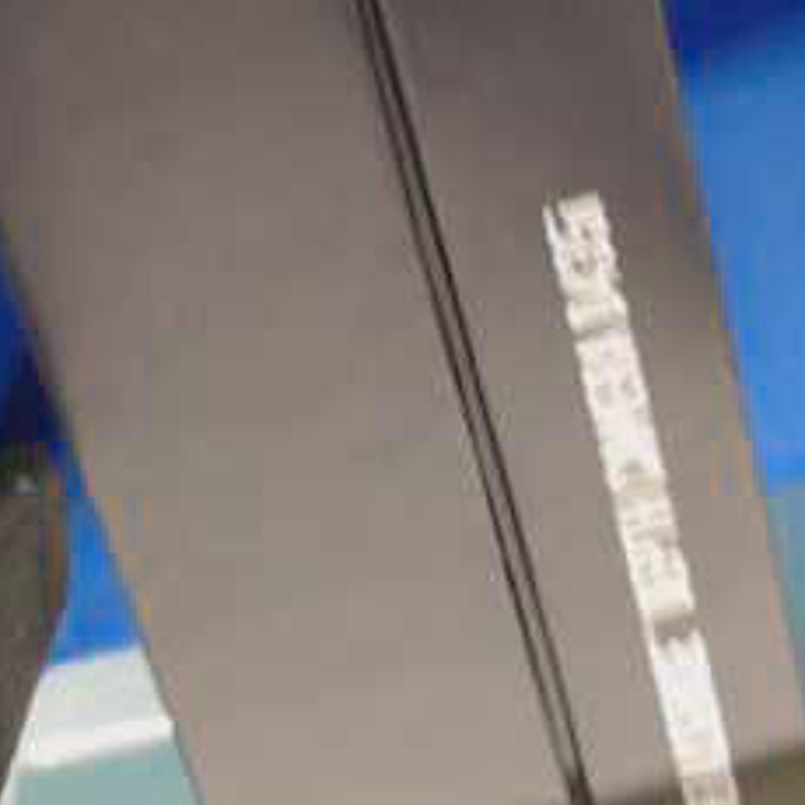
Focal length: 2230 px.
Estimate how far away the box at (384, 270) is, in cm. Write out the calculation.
Real size ≈ 5.1 cm
Edge pixels: (49, 357), (696, 190)
Apparent size = sqrt((696 - 49)^2 + (357 - 190)^2) = 668 px
Depth = focal length * real size / apparent size = 2230 * 5.1 / 668 = 17.0 cm
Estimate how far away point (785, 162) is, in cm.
26.6
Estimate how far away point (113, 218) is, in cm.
16.4
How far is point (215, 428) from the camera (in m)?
0.173
